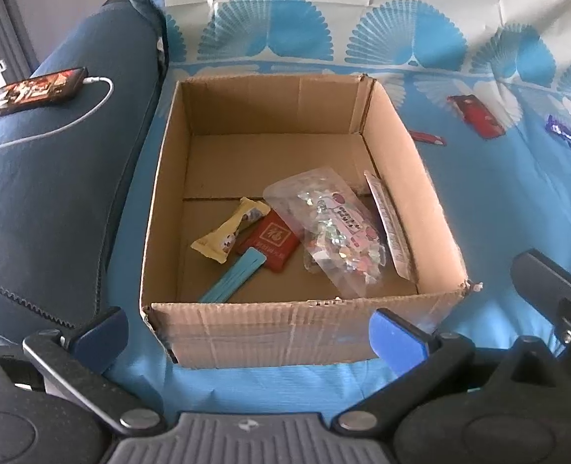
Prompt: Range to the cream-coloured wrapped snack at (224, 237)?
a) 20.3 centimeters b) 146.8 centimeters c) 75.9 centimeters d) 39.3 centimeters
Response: d)

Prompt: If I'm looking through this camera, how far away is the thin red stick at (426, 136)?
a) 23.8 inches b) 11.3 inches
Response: a)

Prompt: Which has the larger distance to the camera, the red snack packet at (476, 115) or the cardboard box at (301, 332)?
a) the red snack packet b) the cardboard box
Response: a)

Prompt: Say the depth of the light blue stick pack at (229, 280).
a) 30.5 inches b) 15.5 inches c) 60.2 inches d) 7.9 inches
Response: b)

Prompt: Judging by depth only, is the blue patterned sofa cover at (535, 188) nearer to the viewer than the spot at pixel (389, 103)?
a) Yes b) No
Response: b)

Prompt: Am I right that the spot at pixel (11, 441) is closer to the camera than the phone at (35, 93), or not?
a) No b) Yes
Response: b)

